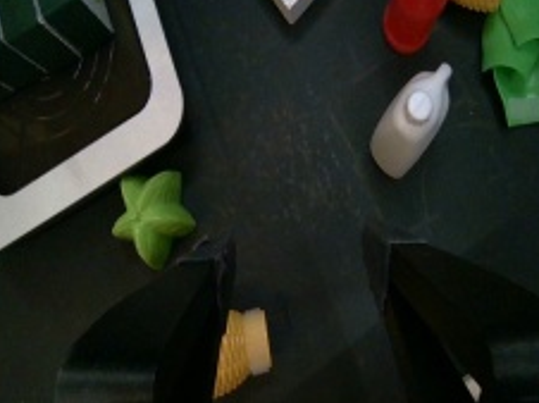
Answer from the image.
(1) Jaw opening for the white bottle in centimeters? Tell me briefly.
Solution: roughly 2.3 centimetres
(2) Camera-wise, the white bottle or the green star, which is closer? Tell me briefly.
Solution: Looks like the white bottle.
